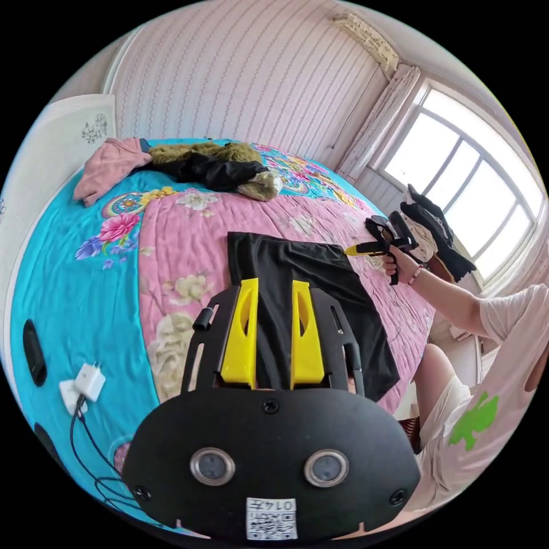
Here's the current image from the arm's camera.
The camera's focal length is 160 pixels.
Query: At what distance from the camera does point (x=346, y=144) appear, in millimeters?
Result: 1663
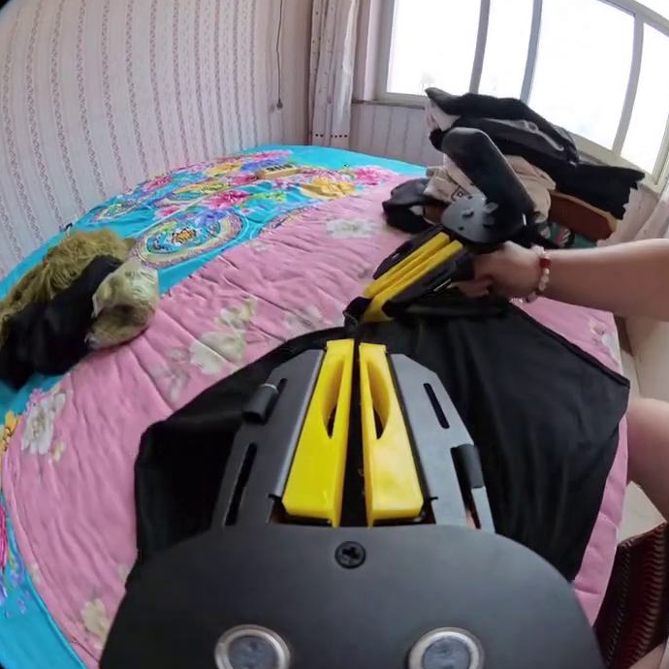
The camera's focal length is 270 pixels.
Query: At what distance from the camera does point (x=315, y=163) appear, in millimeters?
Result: 1188
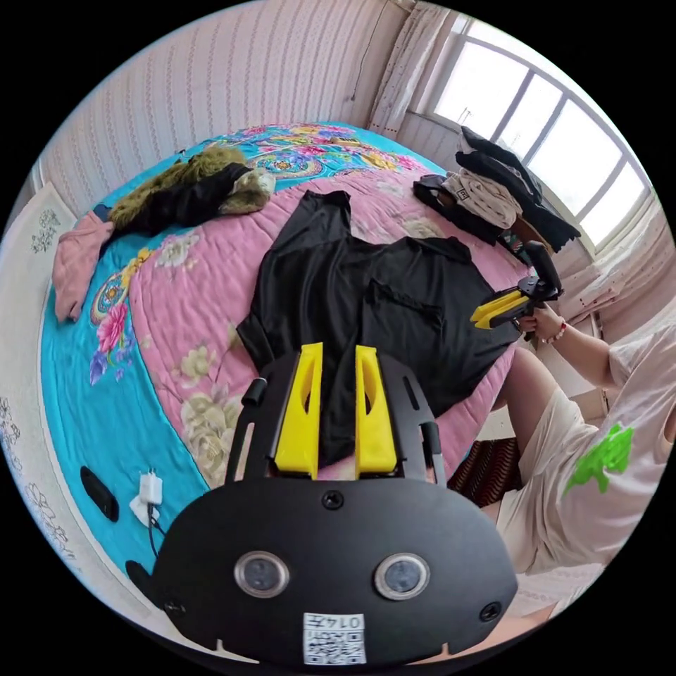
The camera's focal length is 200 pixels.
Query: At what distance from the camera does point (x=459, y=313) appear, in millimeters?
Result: 444
